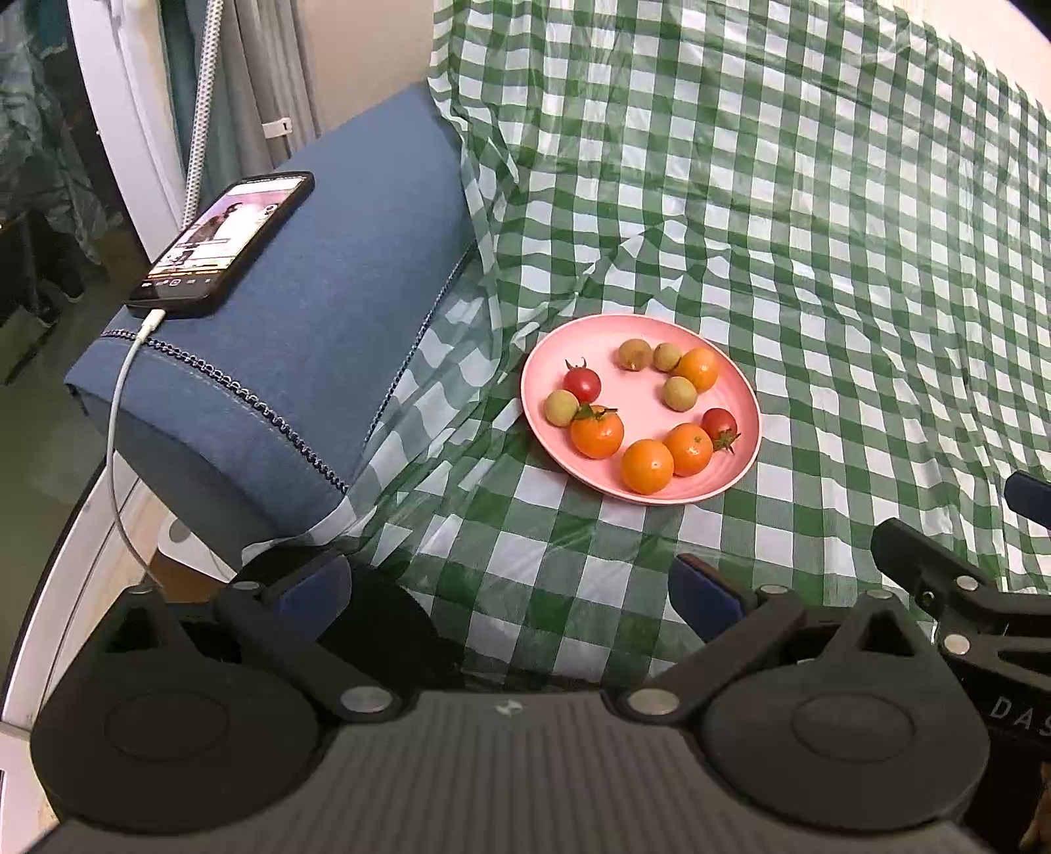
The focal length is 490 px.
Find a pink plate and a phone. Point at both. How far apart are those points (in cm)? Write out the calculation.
Pink plate: at (592, 339), depth ≈ 42.7 cm
Phone: at (195, 274), depth ≈ 22.8 cm
Difference in the image plane ≈ 25.5 cm
Depth difference = 42.7 - 22.8 = 19.9 cm
Total distance = sqrt(difference in the image plane^2 + depth difference^2) = sqrt(25.5^2 + 19.9^2) = 32.3 cm
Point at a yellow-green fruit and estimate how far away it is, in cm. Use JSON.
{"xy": [680, 395], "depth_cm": 37.9}
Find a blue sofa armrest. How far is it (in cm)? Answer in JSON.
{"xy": [319, 327], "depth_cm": 26.7}
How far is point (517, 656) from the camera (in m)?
0.286
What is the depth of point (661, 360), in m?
0.408
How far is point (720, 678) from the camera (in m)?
0.063
